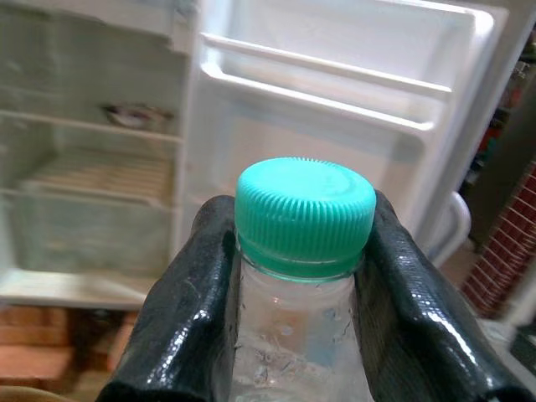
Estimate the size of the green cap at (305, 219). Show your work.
Physical size ≈ 2.9 cm
Edges: (235, 209), (370, 229)
Size in pixels = √((370 − 235)² + (229 − 209)²) = 136 px
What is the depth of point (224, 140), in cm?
55.2
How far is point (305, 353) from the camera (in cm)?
8.8
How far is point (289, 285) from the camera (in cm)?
7.2
